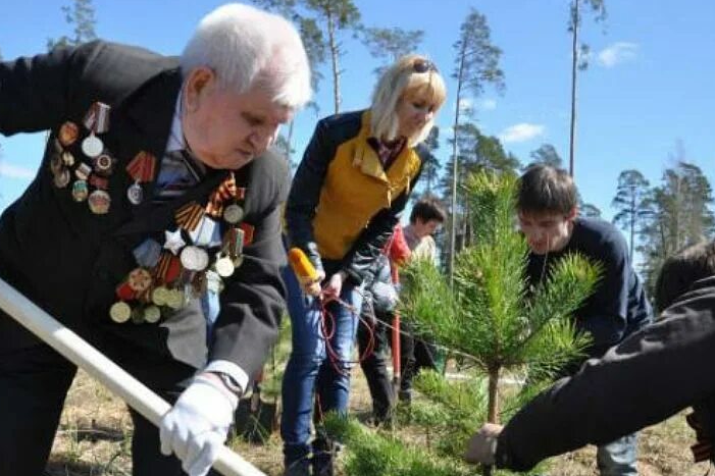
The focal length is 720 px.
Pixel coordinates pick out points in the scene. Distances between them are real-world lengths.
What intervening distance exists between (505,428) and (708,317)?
1.77ft

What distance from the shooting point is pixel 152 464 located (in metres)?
1.79

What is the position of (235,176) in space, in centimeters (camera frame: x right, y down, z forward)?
(-32, -16, 186)

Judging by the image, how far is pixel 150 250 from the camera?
1799mm

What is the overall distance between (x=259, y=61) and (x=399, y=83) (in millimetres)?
1451

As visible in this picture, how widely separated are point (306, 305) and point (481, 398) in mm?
1114

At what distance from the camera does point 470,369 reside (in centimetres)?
226

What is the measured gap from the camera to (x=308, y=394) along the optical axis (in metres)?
3.03

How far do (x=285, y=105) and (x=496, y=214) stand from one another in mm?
747

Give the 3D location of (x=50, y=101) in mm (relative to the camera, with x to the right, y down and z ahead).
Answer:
(-743, -331, 1720)

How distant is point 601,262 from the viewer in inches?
103

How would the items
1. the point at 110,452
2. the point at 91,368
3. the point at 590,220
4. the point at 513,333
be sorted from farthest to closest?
1. the point at 110,452
2. the point at 590,220
3. the point at 513,333
4. the point at 91,368

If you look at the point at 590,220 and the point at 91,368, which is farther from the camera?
the point at 590,220

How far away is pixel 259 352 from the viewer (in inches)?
73.2

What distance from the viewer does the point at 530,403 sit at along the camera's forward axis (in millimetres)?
1790

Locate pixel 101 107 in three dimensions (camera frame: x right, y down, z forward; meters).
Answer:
(-0.62, -0.32, 1.73)

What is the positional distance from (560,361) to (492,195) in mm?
532

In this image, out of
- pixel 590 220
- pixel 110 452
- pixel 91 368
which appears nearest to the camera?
pixel 91 368

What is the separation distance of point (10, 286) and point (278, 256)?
2.28 feet

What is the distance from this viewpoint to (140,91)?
176 centimetres

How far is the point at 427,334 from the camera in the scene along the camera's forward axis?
81.7 inches

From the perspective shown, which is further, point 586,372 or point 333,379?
point 333,379

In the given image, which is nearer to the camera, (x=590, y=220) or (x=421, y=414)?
(x=421, y=414)
